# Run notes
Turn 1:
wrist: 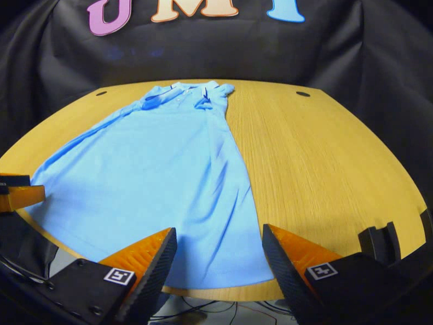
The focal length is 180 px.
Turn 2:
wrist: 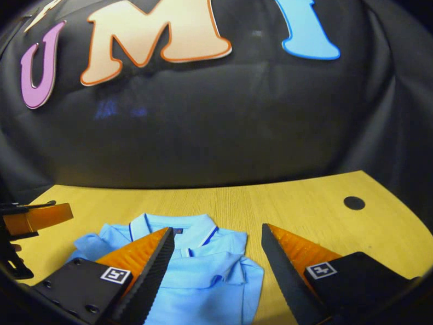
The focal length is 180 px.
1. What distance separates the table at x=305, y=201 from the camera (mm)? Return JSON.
{"estimate_mm": 333}
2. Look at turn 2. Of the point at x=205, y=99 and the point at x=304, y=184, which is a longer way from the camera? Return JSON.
{"estimate": "point at x=304, y=184"}
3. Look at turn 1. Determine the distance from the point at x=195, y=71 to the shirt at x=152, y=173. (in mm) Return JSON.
{"estimate_mm": 598}
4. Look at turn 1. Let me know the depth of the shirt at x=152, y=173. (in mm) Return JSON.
{"estimate_mm": 240}
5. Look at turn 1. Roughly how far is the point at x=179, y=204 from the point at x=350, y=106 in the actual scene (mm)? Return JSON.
{"estimate_mm": 1026}
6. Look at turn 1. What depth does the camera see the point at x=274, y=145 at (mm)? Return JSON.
{"estimate_mm": 296}
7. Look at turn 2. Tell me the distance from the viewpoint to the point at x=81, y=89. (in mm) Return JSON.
{"estimate_mm": 286}
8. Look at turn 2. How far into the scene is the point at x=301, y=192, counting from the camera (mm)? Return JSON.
{"estimate_mm": 365}
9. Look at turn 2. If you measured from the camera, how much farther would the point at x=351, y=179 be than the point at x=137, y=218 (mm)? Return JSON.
{"estimate_mm": 65}
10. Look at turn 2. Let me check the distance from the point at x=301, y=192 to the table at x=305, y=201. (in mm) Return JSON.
{"estimate_mm": 36}
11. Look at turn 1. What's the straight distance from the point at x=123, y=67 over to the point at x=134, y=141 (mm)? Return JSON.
{"estimate_mm": 580}
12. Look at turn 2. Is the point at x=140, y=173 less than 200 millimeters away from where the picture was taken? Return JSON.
{"estimate": false}
